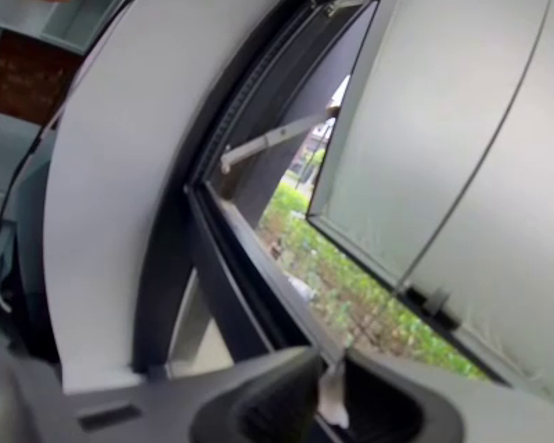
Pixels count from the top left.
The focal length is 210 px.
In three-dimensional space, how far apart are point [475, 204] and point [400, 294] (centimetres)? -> 22.1
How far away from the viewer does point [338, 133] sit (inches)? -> 19.5
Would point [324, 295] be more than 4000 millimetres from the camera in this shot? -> No.
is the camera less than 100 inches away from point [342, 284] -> Yes.
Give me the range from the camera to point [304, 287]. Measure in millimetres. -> 1933
